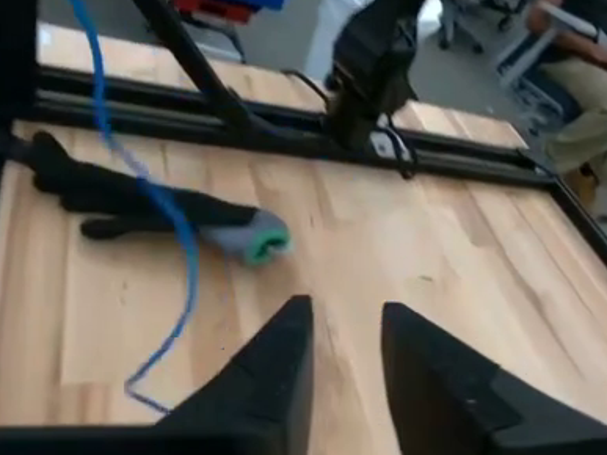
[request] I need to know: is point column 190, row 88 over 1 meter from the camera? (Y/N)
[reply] N
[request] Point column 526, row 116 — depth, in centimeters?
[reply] 219.1
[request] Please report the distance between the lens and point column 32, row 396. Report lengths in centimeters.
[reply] 31.6
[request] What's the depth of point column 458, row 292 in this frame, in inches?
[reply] 21.0
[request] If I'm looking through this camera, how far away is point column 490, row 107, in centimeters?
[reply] 292.2
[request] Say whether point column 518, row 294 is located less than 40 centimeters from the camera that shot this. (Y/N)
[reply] N
